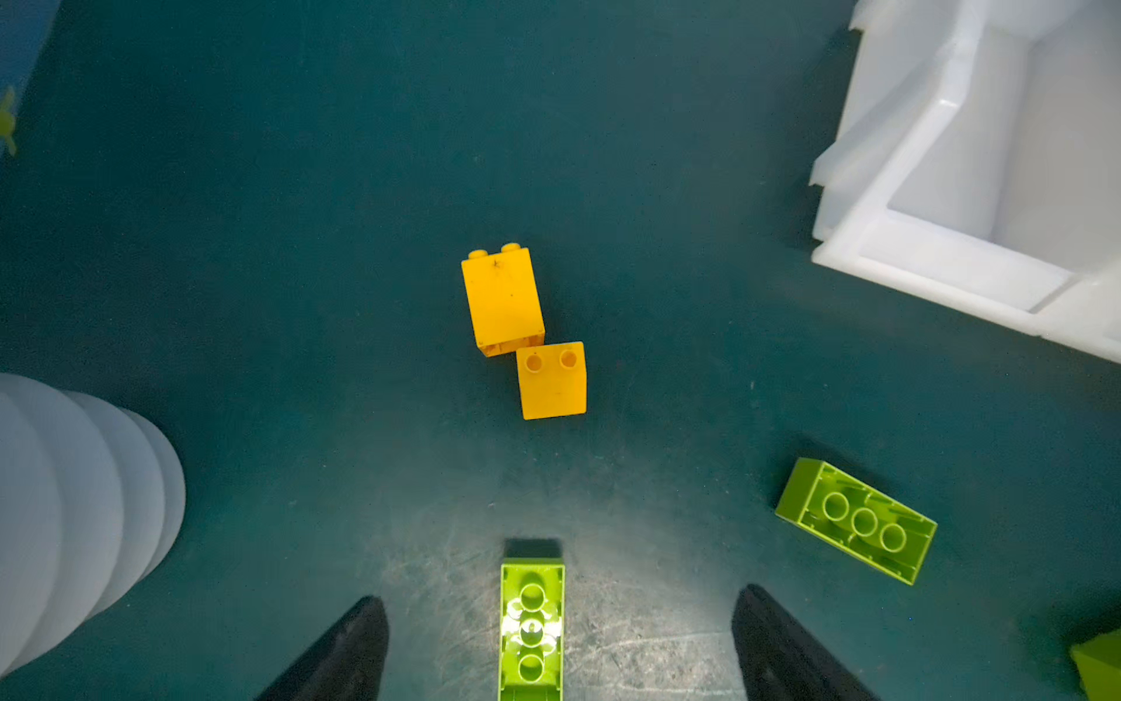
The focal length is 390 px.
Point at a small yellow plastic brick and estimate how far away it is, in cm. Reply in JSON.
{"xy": [508, 322], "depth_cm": 18.1}
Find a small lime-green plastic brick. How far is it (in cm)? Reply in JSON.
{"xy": [831, 505], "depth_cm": 19.8}
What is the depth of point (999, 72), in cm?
22.7
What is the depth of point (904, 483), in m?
0.216
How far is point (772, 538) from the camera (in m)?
0.211
